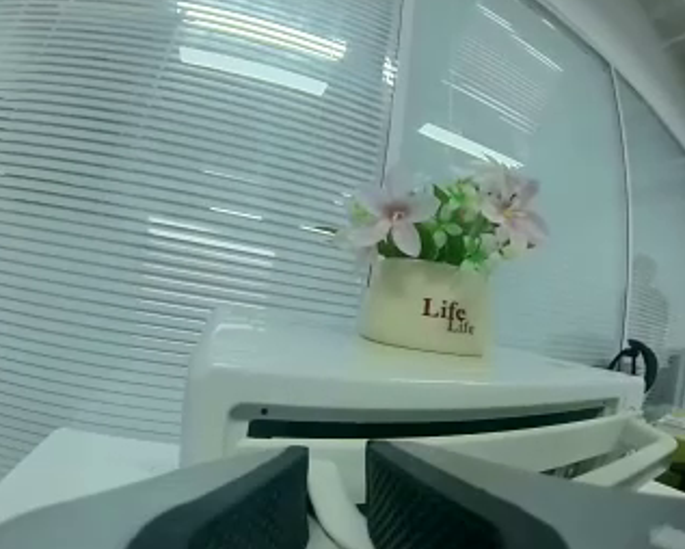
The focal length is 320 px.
Taking depth into account, pixel (193, 323) and pixel (193, 344) are 41 mm apart.
Taking depth into account, pixel (346, 320) and pixel (227, 437) are 533 mm apart.
Taking depth into account, pixel (288, 72) and pixel (588, 148) are 1058 mm apart.
The scene depth at pixel (288, 72) is 645 mm.
